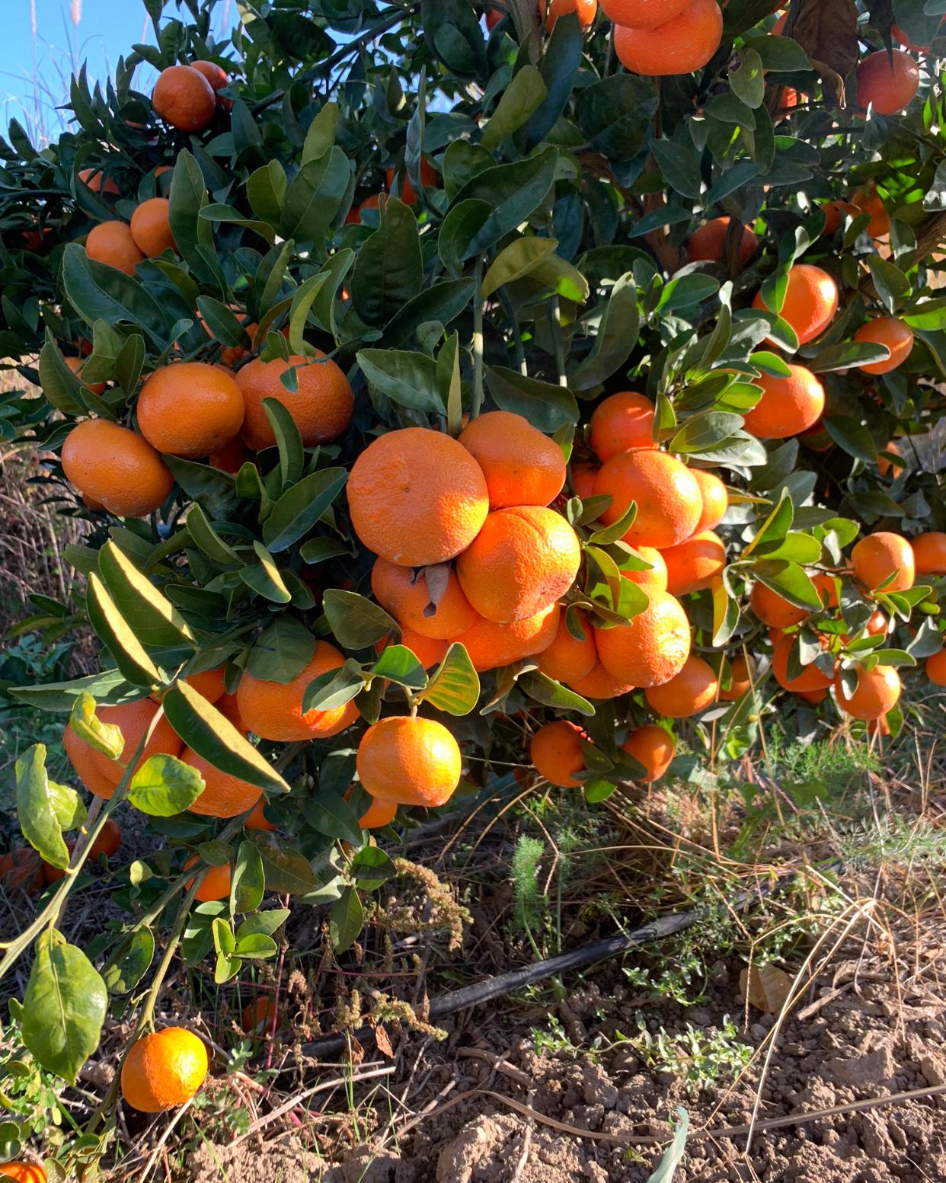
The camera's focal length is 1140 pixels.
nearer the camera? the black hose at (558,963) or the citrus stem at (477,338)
citrus stem
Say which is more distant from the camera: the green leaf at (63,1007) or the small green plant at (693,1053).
small green plant
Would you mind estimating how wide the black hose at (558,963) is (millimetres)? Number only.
18
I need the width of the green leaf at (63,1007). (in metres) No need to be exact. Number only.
0.04
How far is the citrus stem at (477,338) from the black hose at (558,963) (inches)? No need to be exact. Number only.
25
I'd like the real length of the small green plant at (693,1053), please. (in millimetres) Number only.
106
